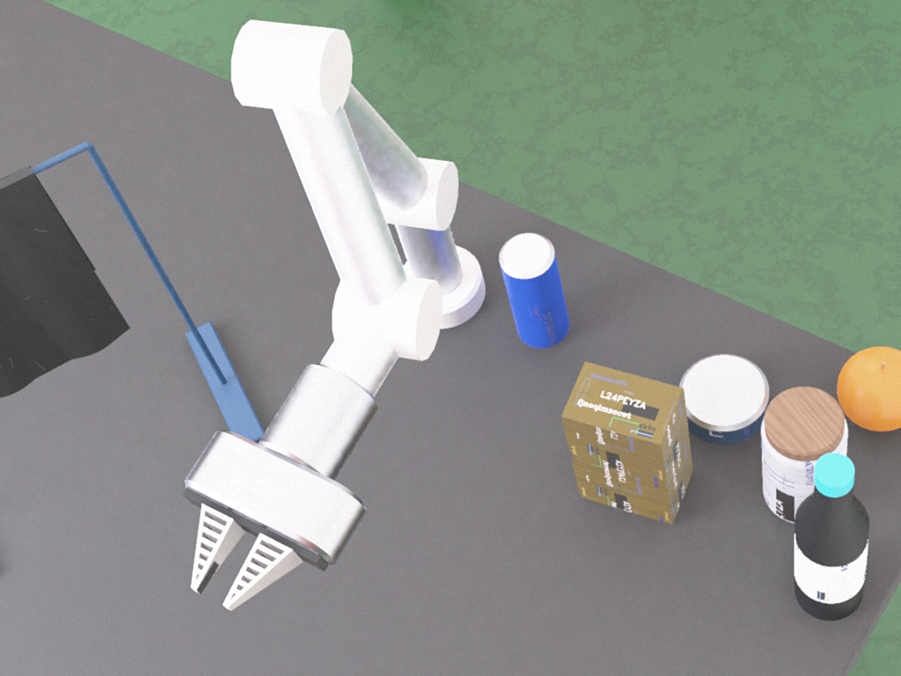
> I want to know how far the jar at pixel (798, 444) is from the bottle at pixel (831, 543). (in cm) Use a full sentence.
The distance from the jar at pixel (798, 444) to the bottle at pixel (831, 543) is 10 cm.
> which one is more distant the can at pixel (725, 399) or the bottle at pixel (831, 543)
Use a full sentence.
Between the can at pixel (725, 399) and the bottle at pixel (831, 543), the one lying at greater depth is the can.
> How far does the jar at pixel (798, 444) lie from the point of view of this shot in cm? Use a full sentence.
The camera is separated from the jar at pixel (798, 444) by 139 cm.
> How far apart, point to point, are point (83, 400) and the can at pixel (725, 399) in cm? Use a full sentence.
In the real scene, point (83, 400) and the can at pixel (725, 399) are separated by 67 cm, point to point.
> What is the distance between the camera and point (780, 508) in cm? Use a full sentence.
Relative to the camera, point (780, 508) sits at a depth of 148 cm.
